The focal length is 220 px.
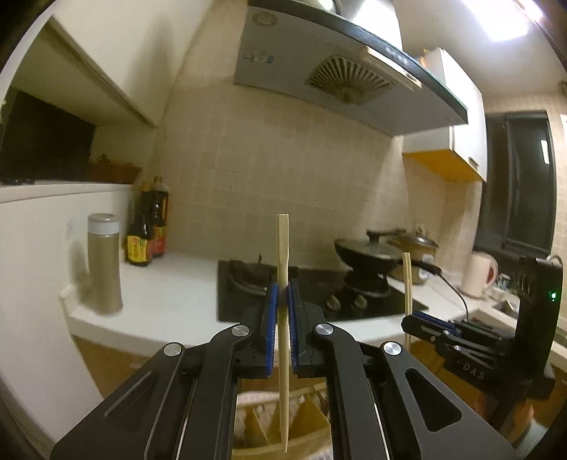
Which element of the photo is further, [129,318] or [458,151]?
[458,151]

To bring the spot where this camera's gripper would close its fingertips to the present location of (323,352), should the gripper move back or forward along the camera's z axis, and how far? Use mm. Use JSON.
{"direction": "back", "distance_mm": 59}

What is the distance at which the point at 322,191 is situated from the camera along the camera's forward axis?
0.987 m

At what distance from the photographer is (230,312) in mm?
473

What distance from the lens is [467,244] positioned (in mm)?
1150

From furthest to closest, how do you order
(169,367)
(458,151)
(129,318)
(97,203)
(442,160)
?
(442,160) > (458,151) > (97,203) > (129,318) > (169,367)

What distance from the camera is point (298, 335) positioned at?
77mm

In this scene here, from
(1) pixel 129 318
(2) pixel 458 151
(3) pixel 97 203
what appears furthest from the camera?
(2) pixel 458 151

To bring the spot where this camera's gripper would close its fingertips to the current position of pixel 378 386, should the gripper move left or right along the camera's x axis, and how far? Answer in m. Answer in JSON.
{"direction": "right", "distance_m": 0.033}

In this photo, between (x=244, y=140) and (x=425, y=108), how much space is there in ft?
2.533

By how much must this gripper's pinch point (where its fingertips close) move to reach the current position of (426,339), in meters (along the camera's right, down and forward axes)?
(0.126, 0.059, 0.016)

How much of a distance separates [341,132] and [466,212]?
1025mm

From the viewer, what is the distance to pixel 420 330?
0.154 m

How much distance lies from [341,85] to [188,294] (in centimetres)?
89.2

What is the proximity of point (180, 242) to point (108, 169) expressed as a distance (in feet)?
1.428

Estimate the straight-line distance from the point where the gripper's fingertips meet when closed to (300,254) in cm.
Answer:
88.9

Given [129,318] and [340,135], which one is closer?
[129,318]

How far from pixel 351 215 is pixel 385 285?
41.8cm

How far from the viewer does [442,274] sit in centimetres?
115.2

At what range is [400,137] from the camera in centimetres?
105.8

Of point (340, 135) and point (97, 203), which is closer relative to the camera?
point (97, 203)

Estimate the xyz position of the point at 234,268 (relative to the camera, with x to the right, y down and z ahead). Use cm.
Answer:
(-15.7, 10.7, 66.4)

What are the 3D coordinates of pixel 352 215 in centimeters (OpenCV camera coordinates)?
(34.0, -9.3, 105.4)

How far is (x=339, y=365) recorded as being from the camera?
60 mm

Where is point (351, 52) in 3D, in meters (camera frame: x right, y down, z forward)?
(0.209, -0.564, 0.478)

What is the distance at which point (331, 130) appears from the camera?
0.941m

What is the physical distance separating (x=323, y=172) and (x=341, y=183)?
0.351 feet
